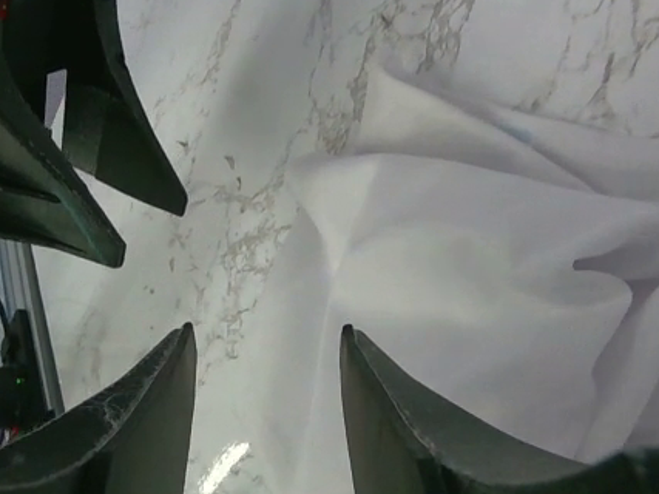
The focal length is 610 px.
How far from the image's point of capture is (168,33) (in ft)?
1.605

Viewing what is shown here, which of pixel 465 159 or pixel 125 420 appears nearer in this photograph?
pixel 125 420

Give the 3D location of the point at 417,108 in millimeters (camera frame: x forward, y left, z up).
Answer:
(272, -38, 61)

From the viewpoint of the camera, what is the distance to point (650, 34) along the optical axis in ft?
0.710

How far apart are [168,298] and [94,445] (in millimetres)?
362

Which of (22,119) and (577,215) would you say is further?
(22,119)

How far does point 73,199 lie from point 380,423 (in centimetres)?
19.2

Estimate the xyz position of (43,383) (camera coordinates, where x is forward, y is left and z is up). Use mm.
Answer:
(568, 281, -135)

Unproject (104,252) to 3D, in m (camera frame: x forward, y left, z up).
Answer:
(0.252, 0.097, -0.002)

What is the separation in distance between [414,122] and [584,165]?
0.074m

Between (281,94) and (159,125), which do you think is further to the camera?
(159,125)

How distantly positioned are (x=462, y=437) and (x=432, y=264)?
119 mm

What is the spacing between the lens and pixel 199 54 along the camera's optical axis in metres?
0.444

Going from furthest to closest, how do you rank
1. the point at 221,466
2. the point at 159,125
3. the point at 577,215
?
the point at 159,125
the point at 221,466
the point at 577,215

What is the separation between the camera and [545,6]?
246mm

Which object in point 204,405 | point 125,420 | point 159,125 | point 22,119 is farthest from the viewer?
point 159,125

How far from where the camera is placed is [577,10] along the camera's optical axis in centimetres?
23.7

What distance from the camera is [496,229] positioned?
7.59 inches

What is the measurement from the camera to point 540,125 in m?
0.239

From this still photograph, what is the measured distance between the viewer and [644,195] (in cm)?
21.0

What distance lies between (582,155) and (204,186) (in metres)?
0.258

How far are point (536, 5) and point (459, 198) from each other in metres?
0.096

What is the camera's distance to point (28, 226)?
254mm
